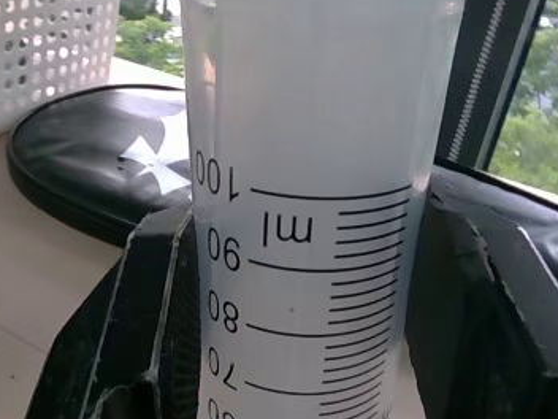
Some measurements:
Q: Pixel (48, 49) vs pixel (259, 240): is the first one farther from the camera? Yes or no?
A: yes
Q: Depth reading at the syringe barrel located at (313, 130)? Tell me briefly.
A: The camera sees the syringe barrel located at (313, 130) at a depth of 7.6 cm.
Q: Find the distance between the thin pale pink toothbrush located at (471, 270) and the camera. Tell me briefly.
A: I can't answer that: there isn't a thin pale pink toothbrush in the photo.
